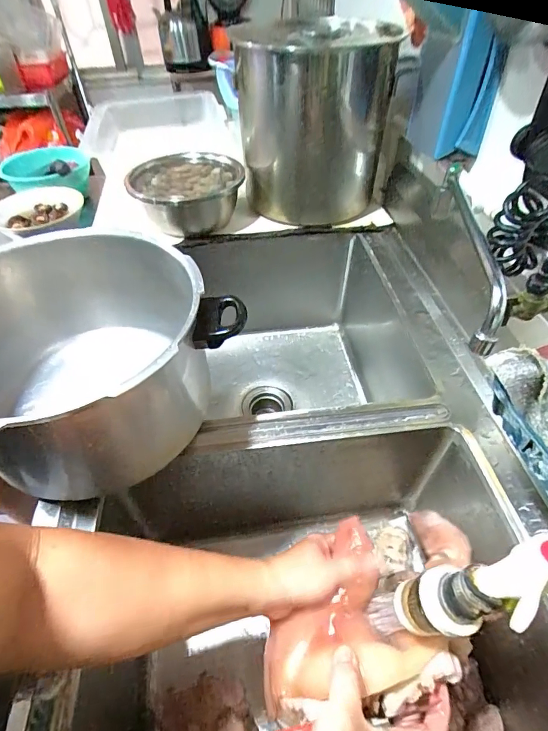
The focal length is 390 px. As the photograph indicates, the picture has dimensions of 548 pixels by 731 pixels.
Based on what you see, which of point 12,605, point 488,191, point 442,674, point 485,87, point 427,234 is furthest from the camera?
point 427,234

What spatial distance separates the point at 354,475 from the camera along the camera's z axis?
598 mm

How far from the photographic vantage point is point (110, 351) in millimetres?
606

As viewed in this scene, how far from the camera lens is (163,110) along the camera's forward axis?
122.0cm

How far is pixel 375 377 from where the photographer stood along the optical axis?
3.074 feet

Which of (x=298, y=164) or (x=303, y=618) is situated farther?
(x=298, y=164)

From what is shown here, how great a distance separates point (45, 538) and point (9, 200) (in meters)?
0.89

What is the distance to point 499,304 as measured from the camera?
1.195 ft

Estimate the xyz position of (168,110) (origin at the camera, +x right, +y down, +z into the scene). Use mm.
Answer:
(-330, -797, 1232)

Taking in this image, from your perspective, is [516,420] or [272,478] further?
[272,478]

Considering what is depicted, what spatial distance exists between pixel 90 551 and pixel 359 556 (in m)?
0.24

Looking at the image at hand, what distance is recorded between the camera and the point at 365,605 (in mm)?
371

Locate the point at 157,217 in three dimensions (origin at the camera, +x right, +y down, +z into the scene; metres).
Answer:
(-0.228, -0.289, 0.769)

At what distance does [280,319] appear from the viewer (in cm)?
115.1

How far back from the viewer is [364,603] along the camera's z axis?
0.37 meters

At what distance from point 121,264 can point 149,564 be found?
37.6cm

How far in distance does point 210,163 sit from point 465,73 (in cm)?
49.4

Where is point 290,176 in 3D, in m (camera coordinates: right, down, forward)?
(0.036, -0.410, 0.855)

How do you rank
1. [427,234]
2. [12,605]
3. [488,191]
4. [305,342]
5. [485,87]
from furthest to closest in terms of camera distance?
[305,342] → [427,234] → [488,191] → [485,87] → [12,605]

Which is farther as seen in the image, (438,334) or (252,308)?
(252,308)

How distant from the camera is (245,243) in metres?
0.84

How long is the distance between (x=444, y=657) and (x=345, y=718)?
3.96 inches

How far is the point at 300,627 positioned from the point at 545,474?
0.862 feet
